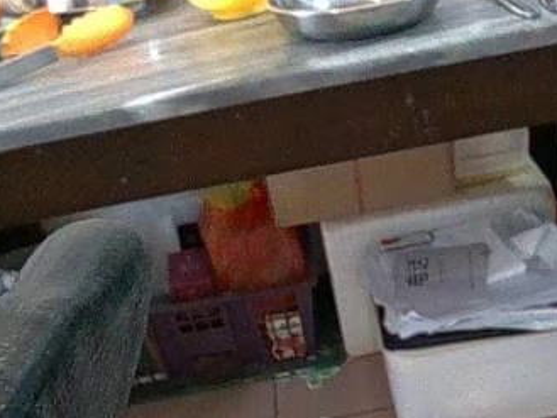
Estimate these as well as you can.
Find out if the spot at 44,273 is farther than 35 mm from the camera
yes
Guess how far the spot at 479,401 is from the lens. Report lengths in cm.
around 102.1 cm
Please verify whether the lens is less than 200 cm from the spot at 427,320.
yes
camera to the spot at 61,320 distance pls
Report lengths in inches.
around 2.9 in
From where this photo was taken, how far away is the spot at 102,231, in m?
around 0.096 m
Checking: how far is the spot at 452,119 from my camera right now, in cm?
around 54.9 cm
